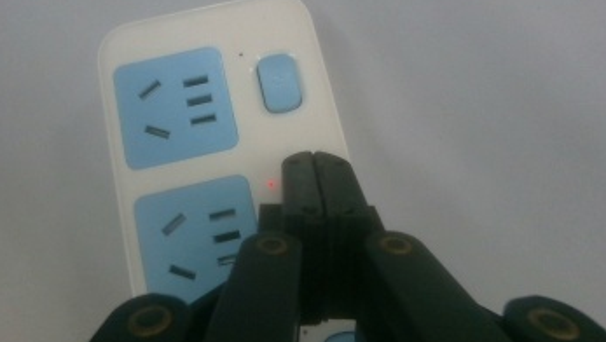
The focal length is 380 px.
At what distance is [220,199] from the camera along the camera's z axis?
10.9 centimetres

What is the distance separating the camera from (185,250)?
0.352 ft

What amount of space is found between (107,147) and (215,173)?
0.057 metres

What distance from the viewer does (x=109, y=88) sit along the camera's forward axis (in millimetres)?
113

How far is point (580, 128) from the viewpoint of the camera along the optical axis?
153mm

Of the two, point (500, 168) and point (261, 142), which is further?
point (500, 168)

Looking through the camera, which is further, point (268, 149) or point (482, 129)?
point (482, 129)

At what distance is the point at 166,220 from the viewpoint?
0.356ft

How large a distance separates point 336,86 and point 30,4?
12.9 centimetres

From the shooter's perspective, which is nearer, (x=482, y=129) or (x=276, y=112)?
(x=276, y=112)

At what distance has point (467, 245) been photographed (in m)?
0.144

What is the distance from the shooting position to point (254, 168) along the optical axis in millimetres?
111

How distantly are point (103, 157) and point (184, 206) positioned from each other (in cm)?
5.3

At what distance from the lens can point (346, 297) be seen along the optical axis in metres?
0.081

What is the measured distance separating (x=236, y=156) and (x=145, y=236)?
0.115 ft

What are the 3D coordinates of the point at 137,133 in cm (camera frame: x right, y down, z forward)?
(-5.0, -1.1, 11.2)

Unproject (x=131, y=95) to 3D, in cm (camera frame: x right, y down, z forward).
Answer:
(-5.3, -2.3, 11.3)

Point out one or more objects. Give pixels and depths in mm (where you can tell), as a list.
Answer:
- blue switch button (280,82): 113 mm
- small red light (271,184): 110 mm
- strip (329,81)
